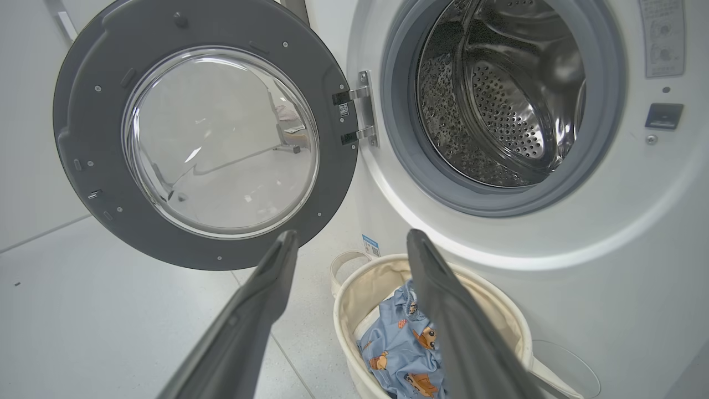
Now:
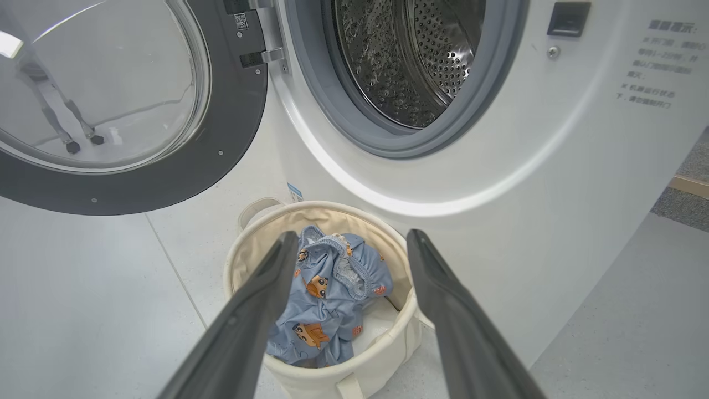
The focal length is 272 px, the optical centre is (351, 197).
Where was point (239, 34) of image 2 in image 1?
[342, 120]
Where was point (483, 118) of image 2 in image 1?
[583, 187]
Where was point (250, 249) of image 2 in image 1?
[348, 300]
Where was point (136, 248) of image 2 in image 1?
[223, 297]
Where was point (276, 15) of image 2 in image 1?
[370, 102]
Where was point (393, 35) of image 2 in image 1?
[457, 100]
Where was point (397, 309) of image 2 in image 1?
hidden
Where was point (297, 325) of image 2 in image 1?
[406, 375]
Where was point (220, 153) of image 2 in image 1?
[319, 214]
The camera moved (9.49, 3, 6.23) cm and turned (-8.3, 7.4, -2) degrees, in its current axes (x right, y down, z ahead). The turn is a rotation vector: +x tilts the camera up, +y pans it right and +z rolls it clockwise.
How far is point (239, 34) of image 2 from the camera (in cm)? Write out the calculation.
Same point in image 1: (342, 120)
Lens distortion: small
Corrected for the turn = (342, 120) rotated by (8.3, -7.4, 2) degrees = (309, 73)
Shift in x = 309 - 239 = 70 px
Pixels from centre = 309 - 351 = -42 px
Depth = (focal length × move right - pixels from centre × move ahead) / shift = (272 × 9.49 - (-42) × 6.23) / 70 = (2581.28 - (-261.66)) / 70 = 2842.94 / 70 = 40.6 cm
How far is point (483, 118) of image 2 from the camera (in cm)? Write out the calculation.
Same point in image 1: (583, 187)
Lens distortion: too large to triangulate
Depth by eye ≈ 26.9 cm
